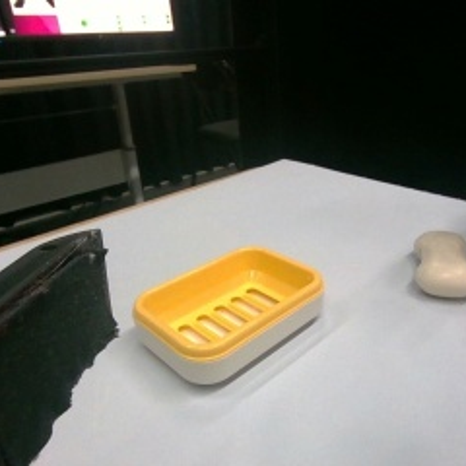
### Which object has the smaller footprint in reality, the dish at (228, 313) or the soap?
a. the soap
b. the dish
a.

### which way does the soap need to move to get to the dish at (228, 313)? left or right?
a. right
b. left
b.

